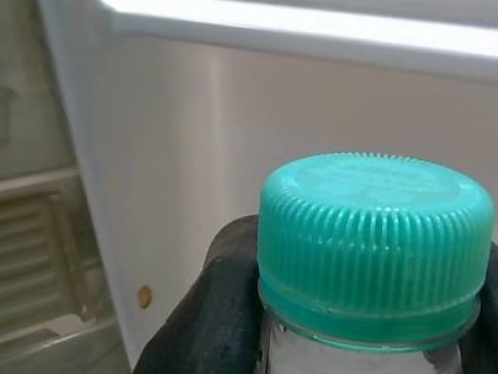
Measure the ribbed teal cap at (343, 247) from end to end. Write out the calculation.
Real size ≈ 3.0 cm
Edges: (259, 240), (488, 260)
Size in the image = √((488 − 259)² + (260 − 240)²) = 230 px
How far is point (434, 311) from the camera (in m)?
0.062
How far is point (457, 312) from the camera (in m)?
0.064
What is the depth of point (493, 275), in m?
0.073
